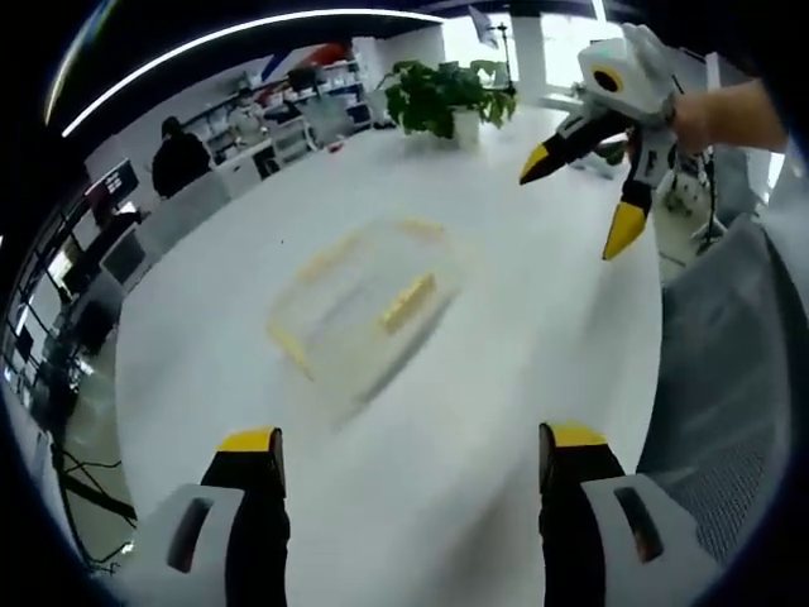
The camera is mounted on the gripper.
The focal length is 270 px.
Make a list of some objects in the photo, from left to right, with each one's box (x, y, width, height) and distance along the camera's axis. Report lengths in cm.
- clear plastic container: [268, 219, 195, 192], 29.4 cm
- gray office chair: [298, 95, 56, 50], 189.5 cm
- gray office chair: [367, 90, 24, 34], 106.0 cm
- green potted plant: [379, 61, 137, 84], 54.2 cm
- yellow block: [379, 273, 57, 62], 20.9 cm
- yellow block: [520, 144, 29, 37], 21.9 cm
- yellow block: [549, 422, 58, 26], 8.3 cm
- yellow block: [603, 201, 43, 60], 14.4 cm

